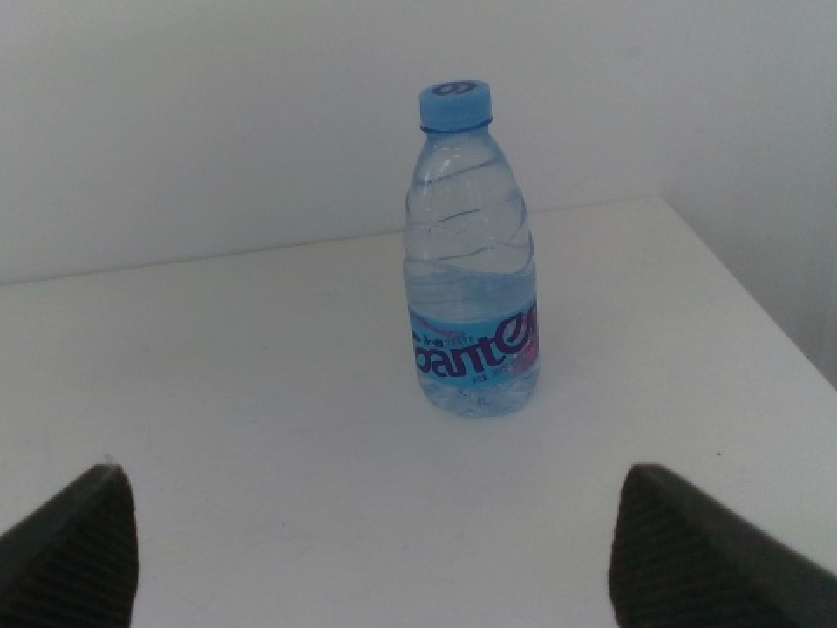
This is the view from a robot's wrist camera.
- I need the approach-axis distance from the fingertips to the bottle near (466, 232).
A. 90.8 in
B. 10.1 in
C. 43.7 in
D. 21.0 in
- B.
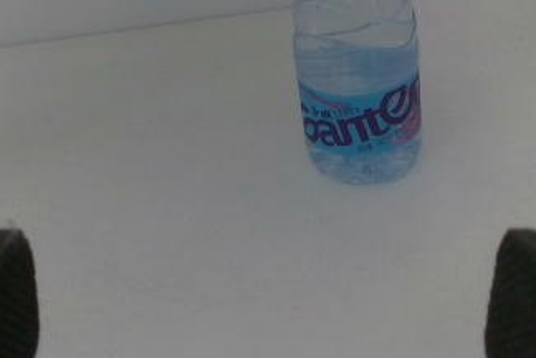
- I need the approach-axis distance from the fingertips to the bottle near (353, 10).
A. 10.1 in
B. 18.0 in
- A.
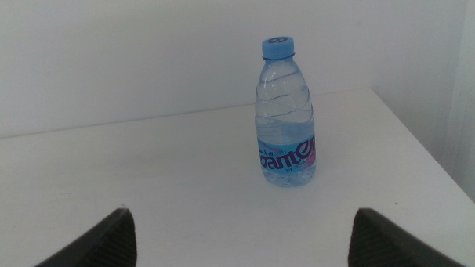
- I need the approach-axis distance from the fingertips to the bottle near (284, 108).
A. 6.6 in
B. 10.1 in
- B.
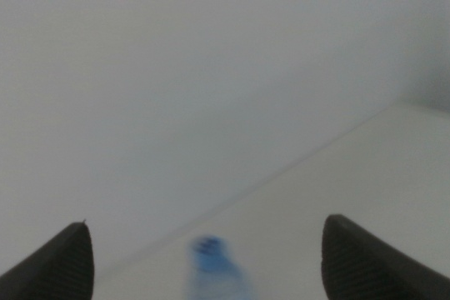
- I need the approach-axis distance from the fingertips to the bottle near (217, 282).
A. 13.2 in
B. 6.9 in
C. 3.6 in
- B.
